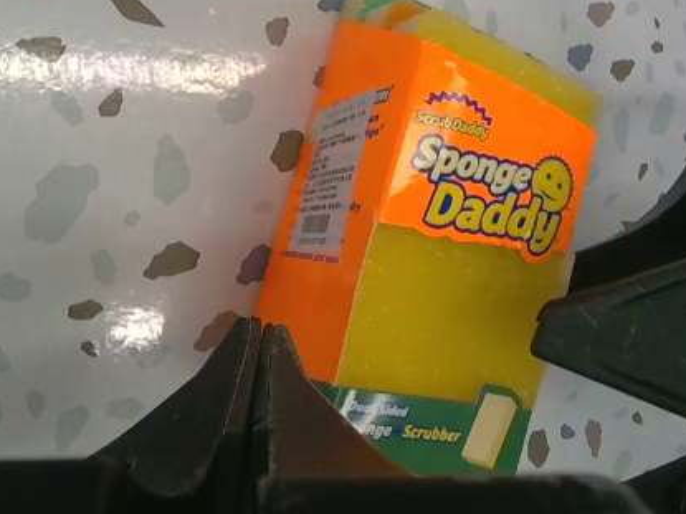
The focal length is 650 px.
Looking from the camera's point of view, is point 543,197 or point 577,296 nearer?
point 577,296

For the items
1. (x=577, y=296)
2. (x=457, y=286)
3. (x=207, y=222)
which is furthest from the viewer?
(x=207, y=222)

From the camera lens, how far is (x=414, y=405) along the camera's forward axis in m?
0.18

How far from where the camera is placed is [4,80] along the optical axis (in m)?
0.17

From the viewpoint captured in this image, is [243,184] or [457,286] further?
[243,184]

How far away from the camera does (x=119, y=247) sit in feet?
0.65

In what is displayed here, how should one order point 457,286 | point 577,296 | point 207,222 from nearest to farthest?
point 577,296 → point 457,286 → point 207,222

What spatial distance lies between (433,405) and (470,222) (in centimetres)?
5.2

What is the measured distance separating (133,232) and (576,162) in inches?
5.56

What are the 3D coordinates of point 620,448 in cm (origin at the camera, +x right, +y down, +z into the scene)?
(14.4, 10.0, 35.0)

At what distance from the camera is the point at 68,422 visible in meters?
0.20

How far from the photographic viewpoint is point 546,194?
0.20 meters

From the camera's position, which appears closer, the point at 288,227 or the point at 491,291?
the point at 491,291

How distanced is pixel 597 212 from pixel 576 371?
18.3cm

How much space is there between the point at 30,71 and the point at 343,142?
0.09m

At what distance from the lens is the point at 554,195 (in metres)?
0.20

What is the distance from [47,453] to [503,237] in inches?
5.97

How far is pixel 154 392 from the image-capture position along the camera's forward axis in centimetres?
20.9

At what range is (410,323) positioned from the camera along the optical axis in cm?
17.6

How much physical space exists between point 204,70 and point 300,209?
5.6cm

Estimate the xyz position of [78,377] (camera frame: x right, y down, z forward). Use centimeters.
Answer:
(-8.2, 3.7, 19.5)

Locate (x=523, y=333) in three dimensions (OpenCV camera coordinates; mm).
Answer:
(54, 23, 198)

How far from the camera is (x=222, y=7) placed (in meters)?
0.21
